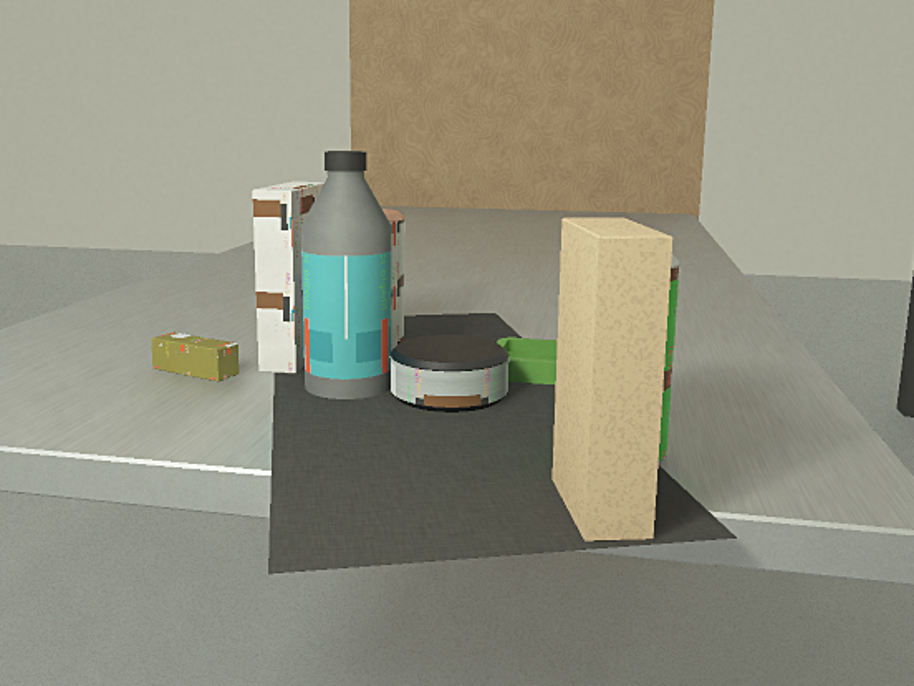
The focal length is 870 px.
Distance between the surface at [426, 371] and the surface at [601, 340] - 21.1 centimeters
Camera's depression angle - 15 deg
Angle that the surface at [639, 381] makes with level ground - 90 deg
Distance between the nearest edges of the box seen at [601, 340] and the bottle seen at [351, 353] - 18.2 centimeters
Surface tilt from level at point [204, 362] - 90 deg
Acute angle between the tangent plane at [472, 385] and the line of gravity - 0 deg
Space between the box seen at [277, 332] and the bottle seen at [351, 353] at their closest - 2.0 centimeters
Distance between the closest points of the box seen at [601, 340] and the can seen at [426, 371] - 11.8 centimeters
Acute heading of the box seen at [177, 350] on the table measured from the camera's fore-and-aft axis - 63 deg
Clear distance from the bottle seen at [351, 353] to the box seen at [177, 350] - 5.9 centimeters
